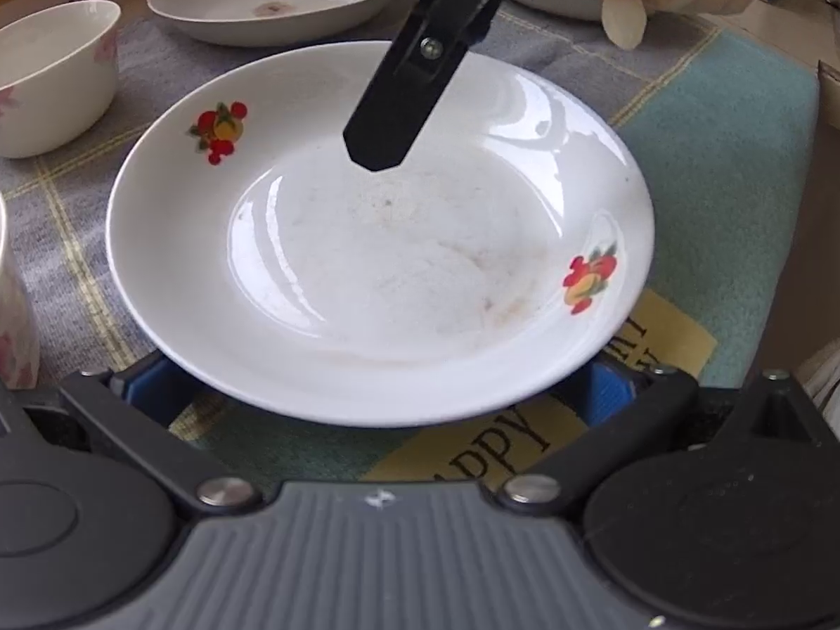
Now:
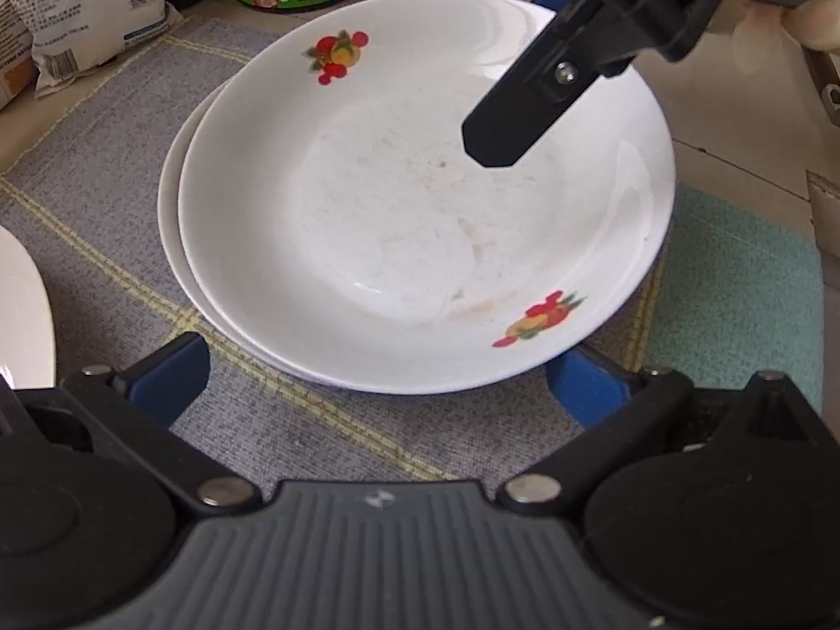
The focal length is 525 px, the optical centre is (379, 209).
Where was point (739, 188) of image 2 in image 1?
[762, 48]
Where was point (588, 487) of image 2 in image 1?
on the gripper
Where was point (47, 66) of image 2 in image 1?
out of view
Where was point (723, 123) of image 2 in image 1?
[761, 31]
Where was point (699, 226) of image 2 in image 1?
[730, 44]
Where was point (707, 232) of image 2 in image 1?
[734, 47]
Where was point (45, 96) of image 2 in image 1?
out of view
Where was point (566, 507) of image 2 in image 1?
on the gripper
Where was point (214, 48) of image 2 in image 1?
out of view
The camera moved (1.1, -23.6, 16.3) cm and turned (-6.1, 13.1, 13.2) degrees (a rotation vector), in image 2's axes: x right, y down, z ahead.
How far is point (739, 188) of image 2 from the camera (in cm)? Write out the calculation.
Match in image 1: (762, 48)
Lens distortion: too large to triangulate
Depth by eye ≈ 23.6 cm
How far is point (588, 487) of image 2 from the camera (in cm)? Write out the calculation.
Match in image 1: it moves with the camera, so can't triangulate
Depth by eye ≈ 6.0 cm
